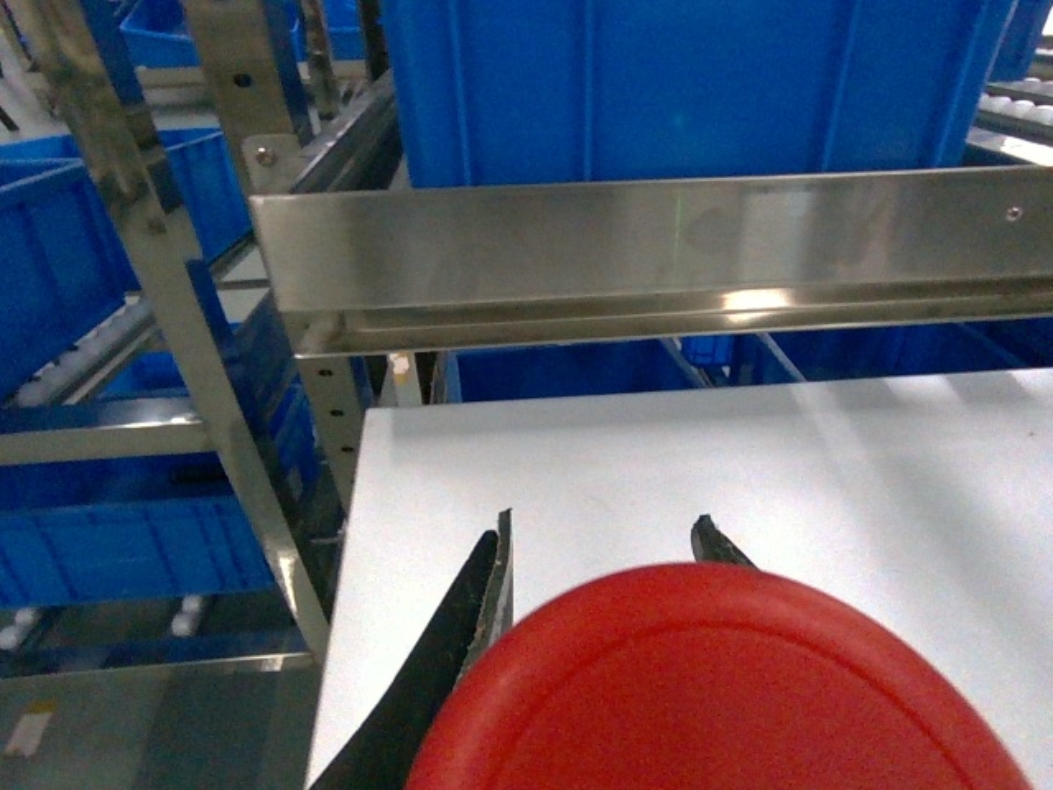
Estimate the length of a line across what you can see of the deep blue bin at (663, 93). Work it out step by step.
Real size ≈ 32.6 cm
Edge pixels: (397, 93), (979, 93)
Size in the image = 979 - 397 = 582 px
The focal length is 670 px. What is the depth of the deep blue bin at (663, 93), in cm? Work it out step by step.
Depth = focal length * real size / size in the image = 670 * 32.6 / 582 = 37.5 cm
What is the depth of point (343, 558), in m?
0.397
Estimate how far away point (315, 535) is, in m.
0.730
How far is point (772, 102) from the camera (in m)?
0.362
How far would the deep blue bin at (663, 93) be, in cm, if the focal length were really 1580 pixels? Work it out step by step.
Depth = focal length * real size / size in the image = 1580 * 32.6 / 582 = 88.5 cm
